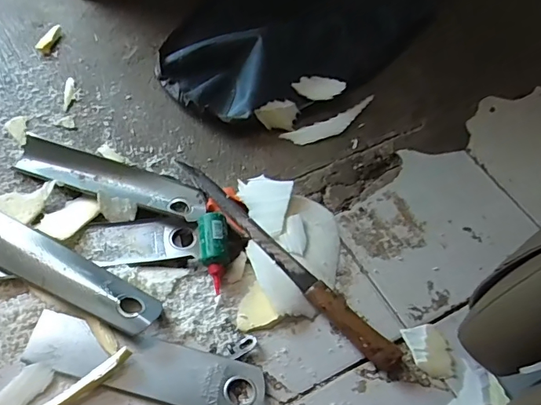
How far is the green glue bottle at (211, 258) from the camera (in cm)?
66.8
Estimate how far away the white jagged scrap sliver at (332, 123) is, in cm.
81.9
